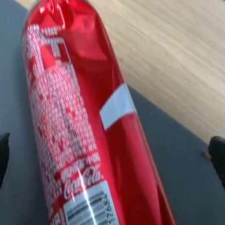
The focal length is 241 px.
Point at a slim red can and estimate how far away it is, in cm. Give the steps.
Pixel: (88, 151)
Opposite edges: (41, 172), (144, 134)
Size in the image = √((144 - 41)² + (172 - 134)²) = 110 px
Physical size ≈ 5.2 cm
Distance = focal length × physical size / size in the image = 241 × 5.2 / 110 = 11.4 cm
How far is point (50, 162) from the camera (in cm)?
11.1
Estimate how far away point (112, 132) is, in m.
0.110
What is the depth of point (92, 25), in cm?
14.4
